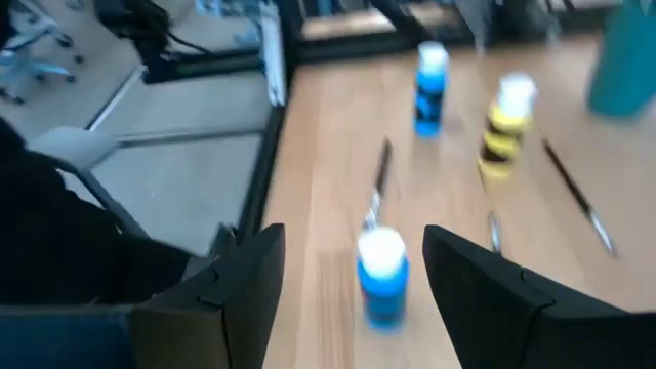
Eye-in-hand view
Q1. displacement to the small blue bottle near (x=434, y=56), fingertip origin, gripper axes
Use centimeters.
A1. right by 10; up by 6; forward by 28

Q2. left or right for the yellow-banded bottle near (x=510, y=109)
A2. right

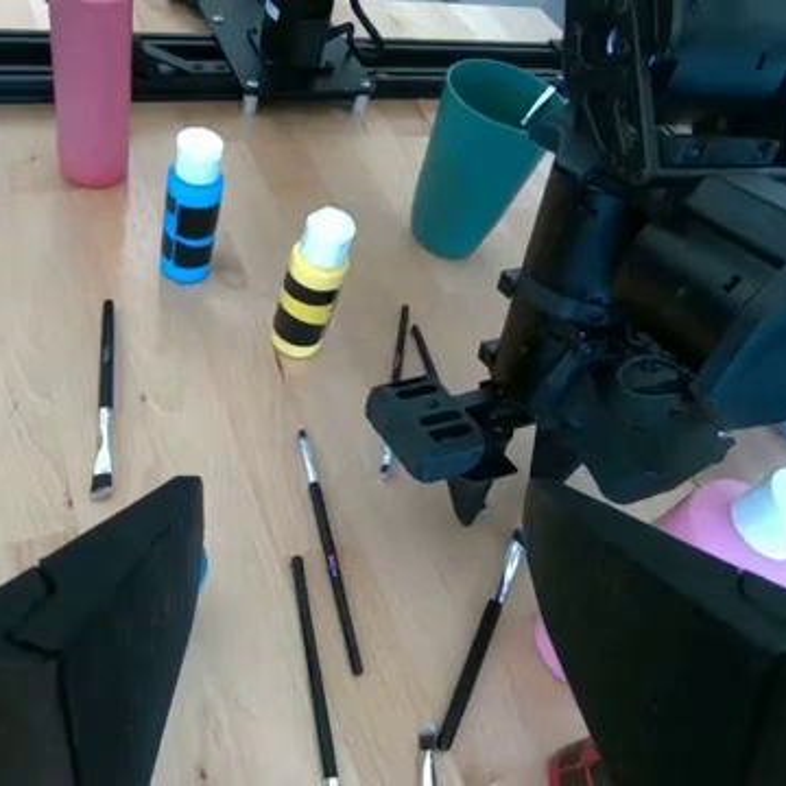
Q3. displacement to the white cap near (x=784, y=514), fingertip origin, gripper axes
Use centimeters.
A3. right by 16; down by 7; forward by 12

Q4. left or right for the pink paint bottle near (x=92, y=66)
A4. left

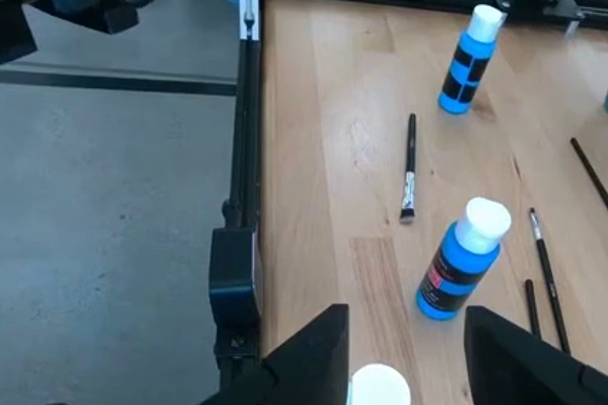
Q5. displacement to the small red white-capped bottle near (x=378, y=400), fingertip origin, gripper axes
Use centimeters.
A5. left by 1; down by 7; forward by 6

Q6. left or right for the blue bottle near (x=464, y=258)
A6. right

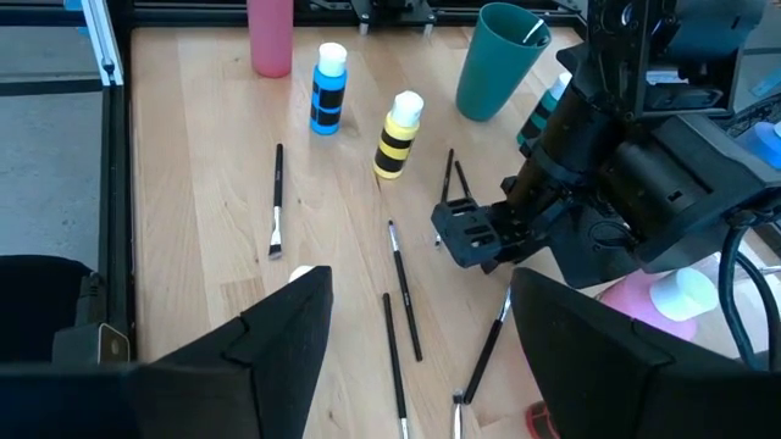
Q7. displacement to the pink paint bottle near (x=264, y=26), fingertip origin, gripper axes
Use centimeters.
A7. left by 15; up by 10; forward by 39

